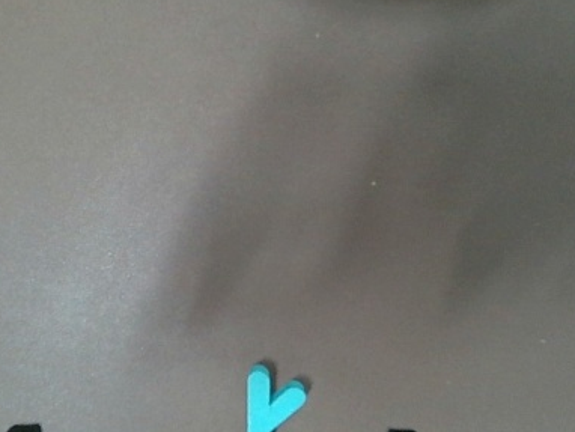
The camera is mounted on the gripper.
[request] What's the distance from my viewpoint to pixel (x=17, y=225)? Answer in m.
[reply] Depth: 0.222m.
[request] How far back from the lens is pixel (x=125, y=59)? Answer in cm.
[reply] Depth: 21.6cm.
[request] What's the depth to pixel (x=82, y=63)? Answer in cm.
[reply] Somewhere near 21.6cm.
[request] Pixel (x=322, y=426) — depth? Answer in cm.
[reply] The camera is 23.0cm from pixel (x=322, y=426).
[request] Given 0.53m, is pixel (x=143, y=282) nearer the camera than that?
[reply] Yes
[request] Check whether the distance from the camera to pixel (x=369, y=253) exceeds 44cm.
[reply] No
